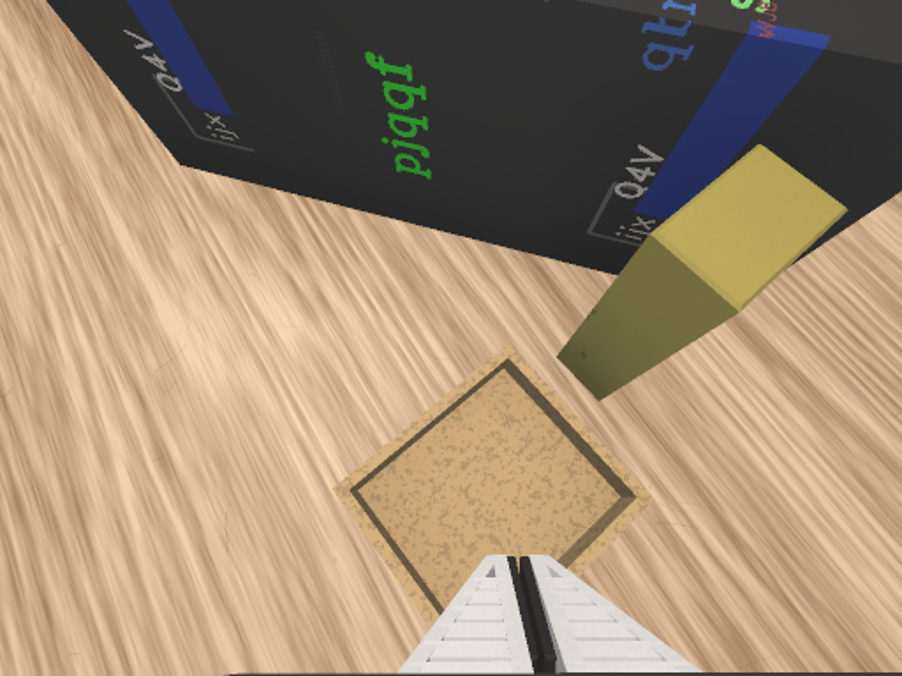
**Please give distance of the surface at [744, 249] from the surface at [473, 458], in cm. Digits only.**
10

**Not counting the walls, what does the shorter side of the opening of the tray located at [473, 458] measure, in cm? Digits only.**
6

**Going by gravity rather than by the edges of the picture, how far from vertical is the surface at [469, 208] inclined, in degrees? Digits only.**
0

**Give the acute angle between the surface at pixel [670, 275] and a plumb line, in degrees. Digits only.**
0

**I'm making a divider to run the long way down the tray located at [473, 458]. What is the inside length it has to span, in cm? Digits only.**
6

